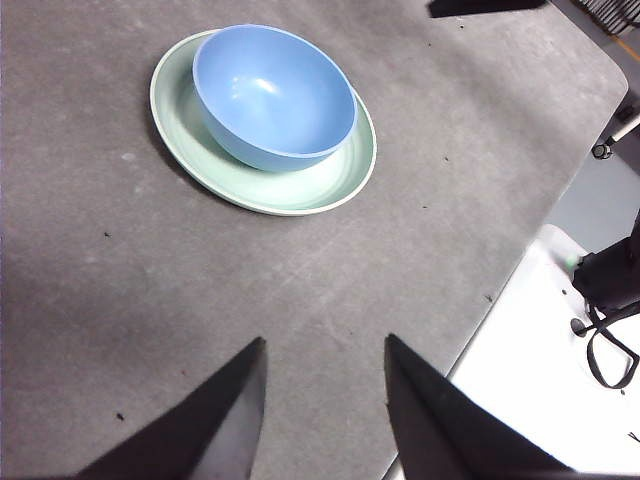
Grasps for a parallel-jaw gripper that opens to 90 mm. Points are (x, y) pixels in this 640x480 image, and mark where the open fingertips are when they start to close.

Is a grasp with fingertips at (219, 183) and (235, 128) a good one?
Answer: Yes

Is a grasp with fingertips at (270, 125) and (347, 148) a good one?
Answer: Yes

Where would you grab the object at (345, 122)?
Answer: [[271, 117], [350, 154]]

